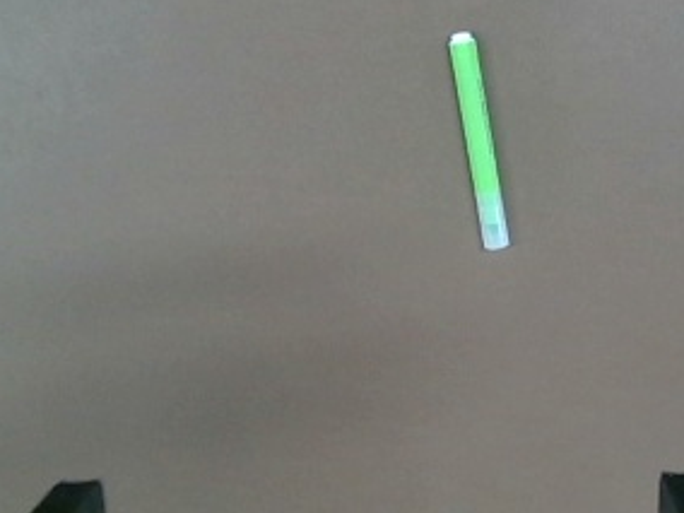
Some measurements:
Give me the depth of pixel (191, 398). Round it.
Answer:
62 cm from the camera.
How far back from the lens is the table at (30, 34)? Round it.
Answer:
59 cm or so.
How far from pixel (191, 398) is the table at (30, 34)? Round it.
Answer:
roughly 25 cm
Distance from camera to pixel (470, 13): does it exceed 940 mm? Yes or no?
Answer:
no
